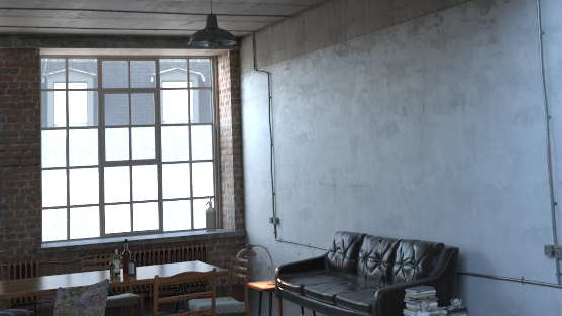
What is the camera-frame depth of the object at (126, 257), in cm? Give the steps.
Opposite edges: (126, 240), (126, 278)
Real size across the view ~ 37.0 cm
Size in the image = 278 - 240 = 38 px
Focal length ~ 890 px
Depth = focal length * real size / size in the image = 890 * 37.0 / 38 = 866.6 cm
